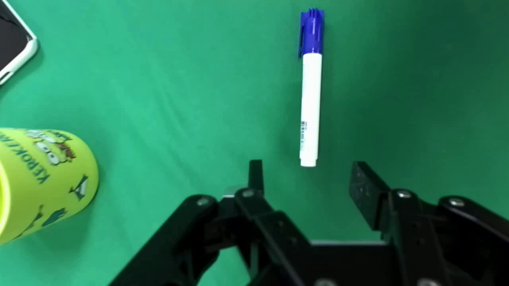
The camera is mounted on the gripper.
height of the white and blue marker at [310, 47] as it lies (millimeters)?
18 mm
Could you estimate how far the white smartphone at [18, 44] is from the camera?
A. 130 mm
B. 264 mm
B
